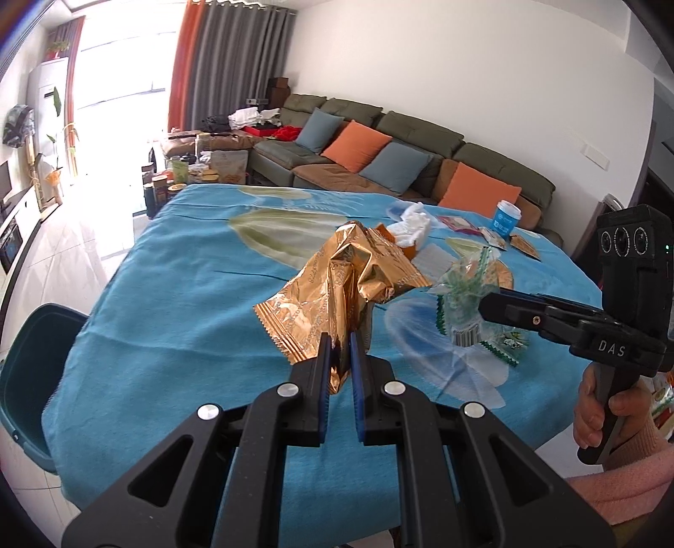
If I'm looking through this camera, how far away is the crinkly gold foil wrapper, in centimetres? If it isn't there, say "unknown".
13.2 cm
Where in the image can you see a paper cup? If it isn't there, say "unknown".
(x=507, y=217)
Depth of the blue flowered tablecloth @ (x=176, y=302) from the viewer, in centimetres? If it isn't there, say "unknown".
18.9 cm
